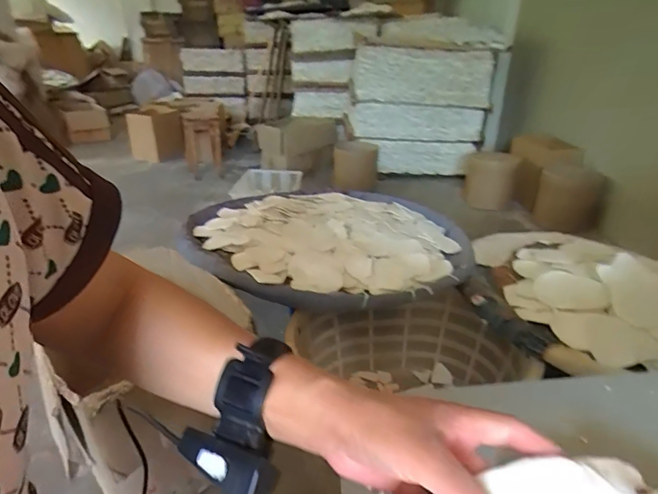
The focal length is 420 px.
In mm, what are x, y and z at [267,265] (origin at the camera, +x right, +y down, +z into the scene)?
(-167, 51, 1139)

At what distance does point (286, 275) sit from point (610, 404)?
79.3 cm

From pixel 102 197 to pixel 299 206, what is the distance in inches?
54.11

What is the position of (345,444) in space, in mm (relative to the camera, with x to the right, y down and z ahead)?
(10, 118, 251)

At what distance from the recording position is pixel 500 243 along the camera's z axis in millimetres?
1416

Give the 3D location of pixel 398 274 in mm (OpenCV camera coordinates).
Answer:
(186, 74, 1124)

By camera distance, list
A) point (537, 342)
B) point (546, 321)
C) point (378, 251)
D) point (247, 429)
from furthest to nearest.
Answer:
point (378, 251), point (546, 321), point (537, 342), point (247, 429)

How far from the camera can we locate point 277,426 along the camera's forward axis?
276mm

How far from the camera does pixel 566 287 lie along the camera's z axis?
1.026 m

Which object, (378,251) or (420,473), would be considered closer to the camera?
(420,473)

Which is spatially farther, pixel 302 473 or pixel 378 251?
pixel 378 251

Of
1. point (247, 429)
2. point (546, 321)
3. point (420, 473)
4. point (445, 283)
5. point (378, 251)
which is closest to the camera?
point (420, 473)

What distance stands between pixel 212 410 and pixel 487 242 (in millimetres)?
1300

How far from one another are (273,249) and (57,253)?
0.992 meters

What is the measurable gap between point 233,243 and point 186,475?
25.04 inches

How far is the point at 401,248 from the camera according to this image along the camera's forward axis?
4.022 ft

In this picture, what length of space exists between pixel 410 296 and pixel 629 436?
633 millimetres

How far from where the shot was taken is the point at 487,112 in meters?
2.654

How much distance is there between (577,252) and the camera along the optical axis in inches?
50.74

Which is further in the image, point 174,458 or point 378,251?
point 378,251

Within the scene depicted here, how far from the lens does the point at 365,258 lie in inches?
46.99

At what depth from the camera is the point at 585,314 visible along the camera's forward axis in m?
0.946

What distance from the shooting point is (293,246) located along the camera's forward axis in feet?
4.074
